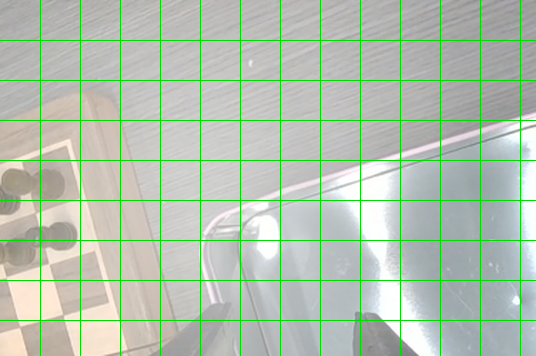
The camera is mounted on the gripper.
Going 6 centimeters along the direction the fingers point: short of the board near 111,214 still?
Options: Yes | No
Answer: Yes
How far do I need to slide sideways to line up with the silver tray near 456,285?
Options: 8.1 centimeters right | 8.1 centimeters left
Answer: 8.1 centimeters right
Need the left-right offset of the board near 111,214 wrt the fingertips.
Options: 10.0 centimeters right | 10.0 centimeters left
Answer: 10.0 centimeters left
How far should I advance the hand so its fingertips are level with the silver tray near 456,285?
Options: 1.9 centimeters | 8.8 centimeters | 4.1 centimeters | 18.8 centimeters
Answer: 8.8 centimeters
